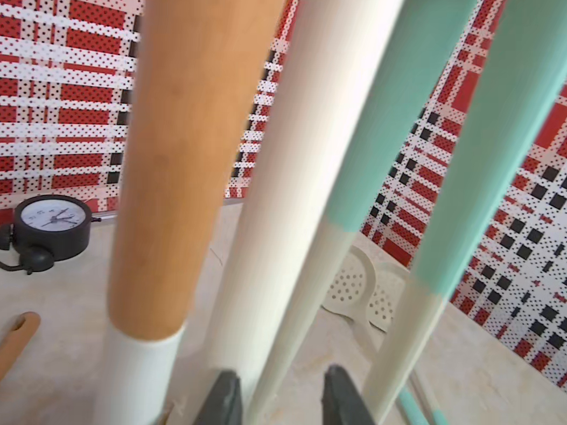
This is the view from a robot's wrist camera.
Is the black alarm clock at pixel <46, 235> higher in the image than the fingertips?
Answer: yes
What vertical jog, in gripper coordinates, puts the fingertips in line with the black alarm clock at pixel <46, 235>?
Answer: down 6.5 inches
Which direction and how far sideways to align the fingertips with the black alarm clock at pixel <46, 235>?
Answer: left 11.1 inches
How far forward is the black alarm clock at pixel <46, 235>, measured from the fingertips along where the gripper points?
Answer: 11.9 inches
